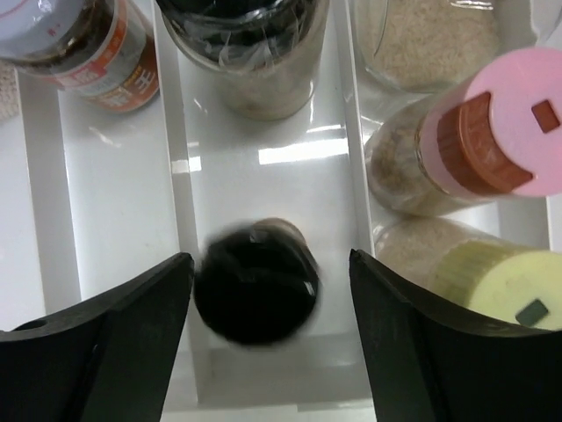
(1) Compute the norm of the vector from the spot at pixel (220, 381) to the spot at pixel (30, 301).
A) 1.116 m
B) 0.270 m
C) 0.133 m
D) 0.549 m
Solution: C
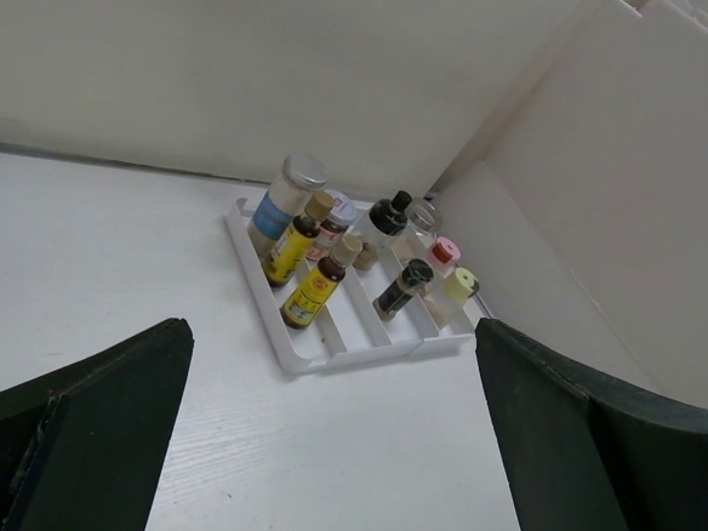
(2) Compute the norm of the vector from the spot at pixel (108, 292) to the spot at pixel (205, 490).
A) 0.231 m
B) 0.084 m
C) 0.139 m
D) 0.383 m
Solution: A
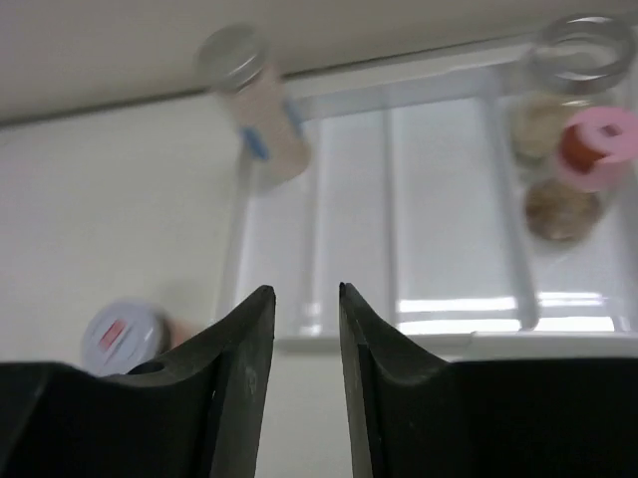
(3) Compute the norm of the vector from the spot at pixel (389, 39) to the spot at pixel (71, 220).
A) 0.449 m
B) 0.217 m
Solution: A
